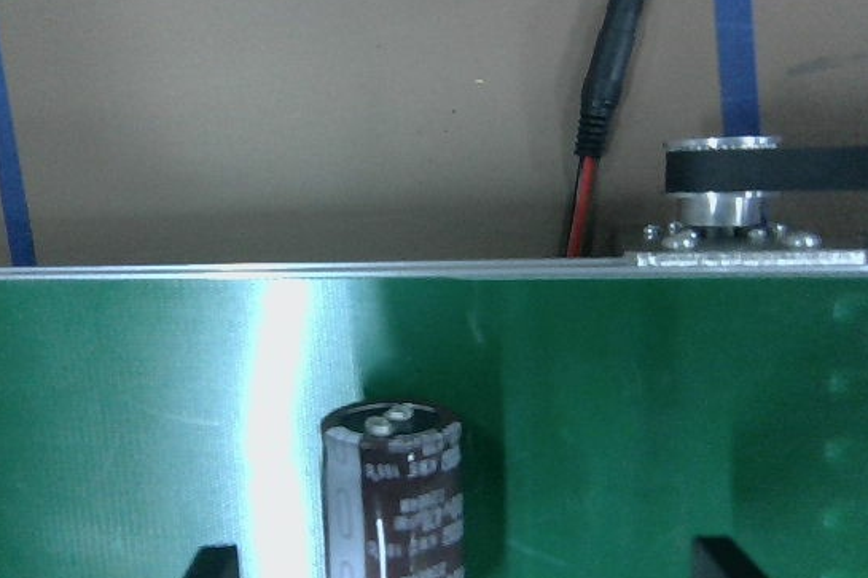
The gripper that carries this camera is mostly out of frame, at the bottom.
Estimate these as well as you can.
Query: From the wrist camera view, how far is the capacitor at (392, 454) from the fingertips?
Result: 3 centimeters
